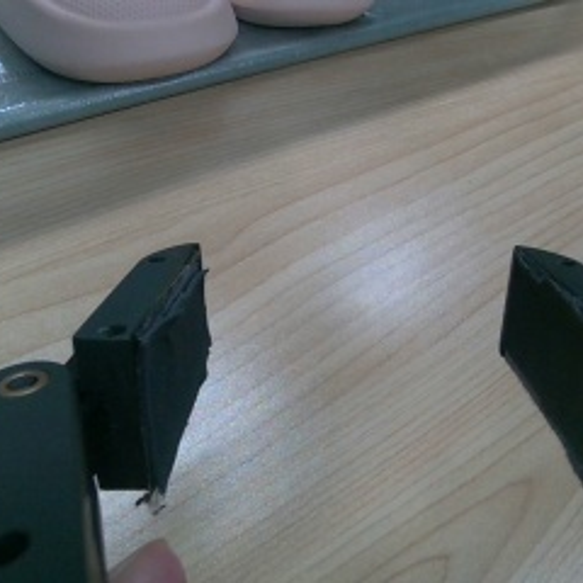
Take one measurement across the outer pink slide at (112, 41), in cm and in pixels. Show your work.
Physical span: about 8.1 cm
Edge pixels: (13, 41), (231, 41)
Span in pixels = 231 - 13 = 218 px
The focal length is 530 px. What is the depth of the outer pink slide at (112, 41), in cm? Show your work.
Depth = focal length * physical span / span in pixels = 530 * 8.1 / 218 = 19.7 cm
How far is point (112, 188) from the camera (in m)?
0.19
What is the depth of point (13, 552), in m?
0.05
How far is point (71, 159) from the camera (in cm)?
19.2
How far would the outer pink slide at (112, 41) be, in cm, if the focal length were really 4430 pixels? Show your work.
Depth = focal length * physical span / span in pixels = 4430 * 8.1 / 218 = 164.6 cm
